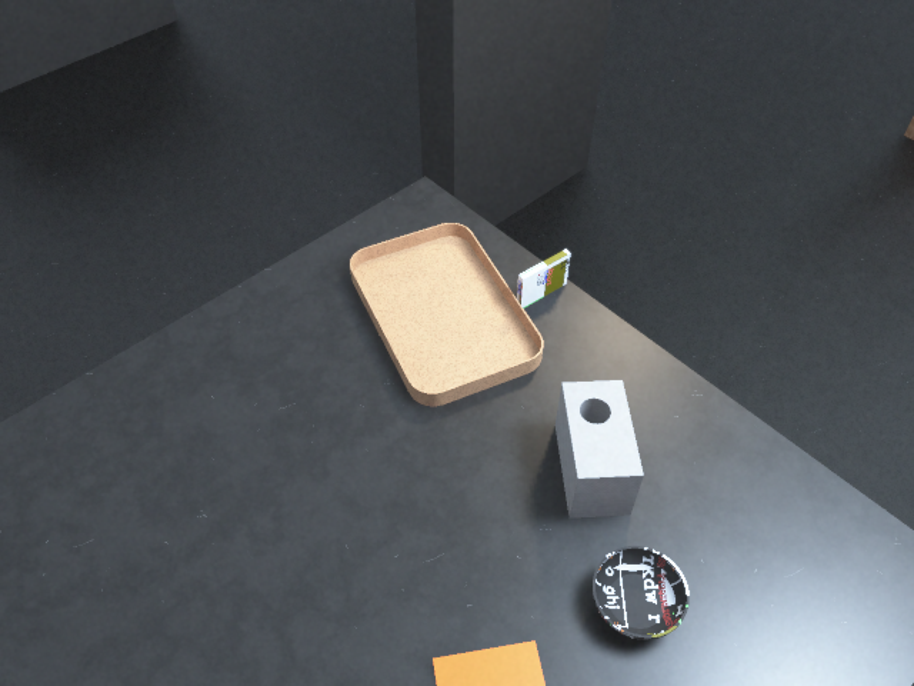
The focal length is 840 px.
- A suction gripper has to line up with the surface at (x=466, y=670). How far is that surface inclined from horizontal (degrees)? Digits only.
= 0
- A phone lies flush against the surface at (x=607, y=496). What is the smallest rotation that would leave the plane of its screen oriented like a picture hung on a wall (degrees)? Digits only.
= 0
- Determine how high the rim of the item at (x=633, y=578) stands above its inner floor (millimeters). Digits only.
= 23
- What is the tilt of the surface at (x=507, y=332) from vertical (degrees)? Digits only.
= 90
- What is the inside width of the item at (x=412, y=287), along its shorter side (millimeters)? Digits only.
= 152
